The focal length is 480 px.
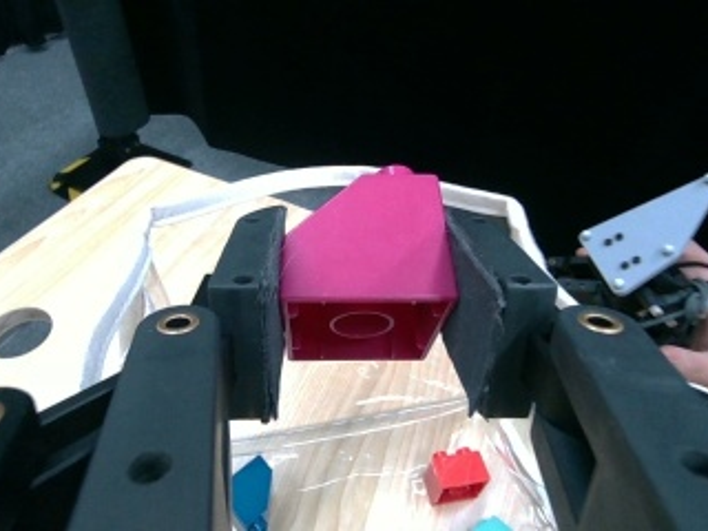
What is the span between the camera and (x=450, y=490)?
0.291 meters

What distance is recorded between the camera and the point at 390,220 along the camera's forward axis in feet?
0.390

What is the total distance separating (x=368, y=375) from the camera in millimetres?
376

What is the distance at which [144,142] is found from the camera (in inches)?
63.29

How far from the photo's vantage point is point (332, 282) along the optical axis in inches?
4.15

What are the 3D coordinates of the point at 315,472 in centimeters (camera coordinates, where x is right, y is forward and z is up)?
(-2.6, 31.8, -13.8)

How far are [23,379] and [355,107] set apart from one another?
37.84 inches

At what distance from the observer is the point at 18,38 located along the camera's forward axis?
82.42 inches

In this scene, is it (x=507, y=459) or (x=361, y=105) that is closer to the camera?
(x=507, y=459)

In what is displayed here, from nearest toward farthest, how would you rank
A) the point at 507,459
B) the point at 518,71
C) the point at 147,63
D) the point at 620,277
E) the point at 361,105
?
the point at 620,277 < the point at 507,459 < the point at 518,71 < the point at 361,105 < the point at 147,63

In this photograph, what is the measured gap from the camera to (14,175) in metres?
1.549

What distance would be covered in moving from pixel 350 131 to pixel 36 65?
1804 mm

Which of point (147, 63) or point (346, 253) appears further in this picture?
point (147, 63)

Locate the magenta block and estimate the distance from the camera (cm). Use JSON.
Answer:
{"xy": [370, 268], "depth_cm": 10.8}

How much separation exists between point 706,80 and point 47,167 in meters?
1.814

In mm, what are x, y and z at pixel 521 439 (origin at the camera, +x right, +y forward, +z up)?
(119, 346, -124)

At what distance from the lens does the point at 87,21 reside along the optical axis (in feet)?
3.994

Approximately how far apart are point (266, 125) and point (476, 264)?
131.5 cm
